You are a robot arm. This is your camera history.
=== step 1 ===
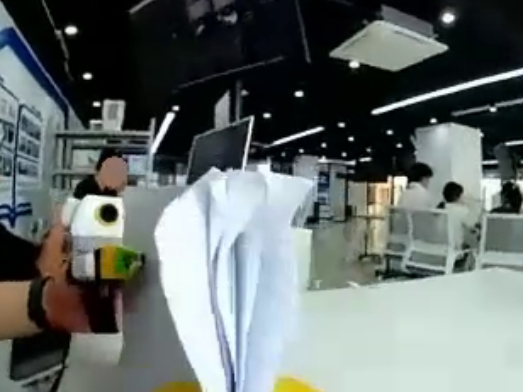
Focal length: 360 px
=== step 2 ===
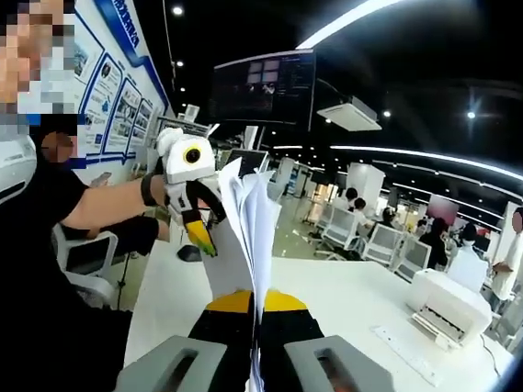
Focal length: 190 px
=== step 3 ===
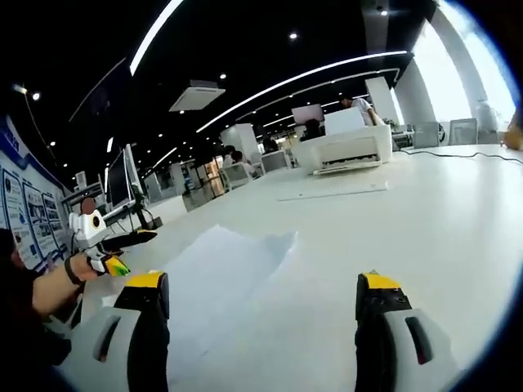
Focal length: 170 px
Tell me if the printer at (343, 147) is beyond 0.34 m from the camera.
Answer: yes
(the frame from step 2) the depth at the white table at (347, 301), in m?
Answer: Its depth is about 0.511 m.
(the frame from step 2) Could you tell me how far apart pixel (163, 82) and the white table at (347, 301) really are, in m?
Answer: Straight line: 4.817 m.
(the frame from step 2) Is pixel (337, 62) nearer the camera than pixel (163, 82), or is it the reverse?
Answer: That's pixel (337, 62).
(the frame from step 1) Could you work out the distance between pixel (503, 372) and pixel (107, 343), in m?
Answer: 0.516 m or so.
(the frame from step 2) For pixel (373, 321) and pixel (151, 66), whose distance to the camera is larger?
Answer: Probably pixel (151, 66).
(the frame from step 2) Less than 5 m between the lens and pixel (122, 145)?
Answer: yes
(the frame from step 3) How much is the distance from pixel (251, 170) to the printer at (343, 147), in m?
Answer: roughly 2.490 m
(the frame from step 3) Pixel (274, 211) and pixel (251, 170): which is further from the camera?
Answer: Pixel (251, 170), by depth.
